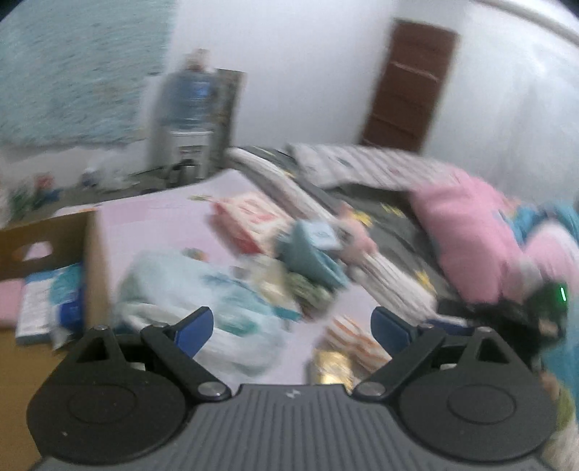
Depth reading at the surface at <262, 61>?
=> 1.64 m.
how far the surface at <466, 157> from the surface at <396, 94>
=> 0.95 m.
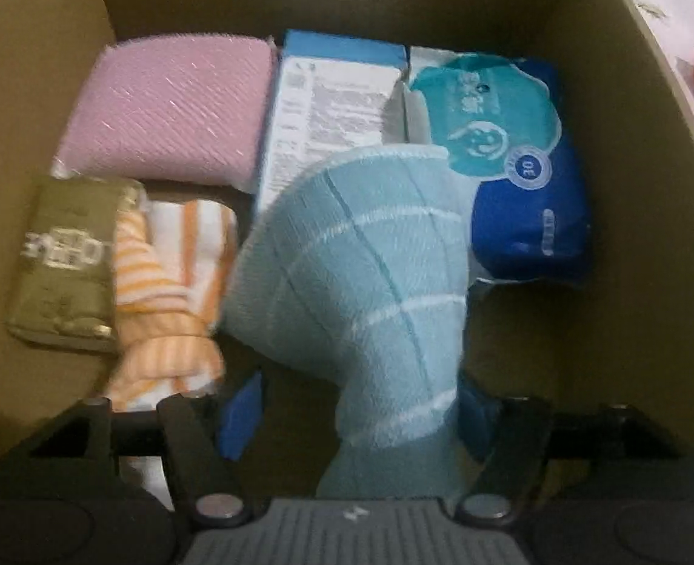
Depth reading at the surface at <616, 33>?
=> 0.16 m.
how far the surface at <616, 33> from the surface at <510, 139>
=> 0.08 m.
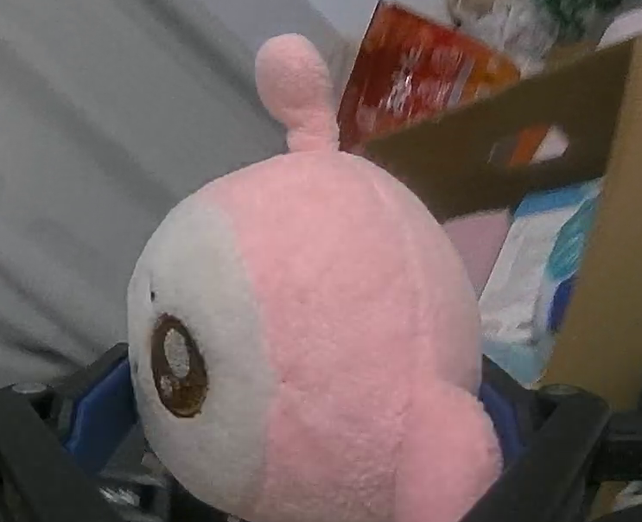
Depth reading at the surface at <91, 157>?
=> 1.36 m.
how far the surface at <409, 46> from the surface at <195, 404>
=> 1.51 m.
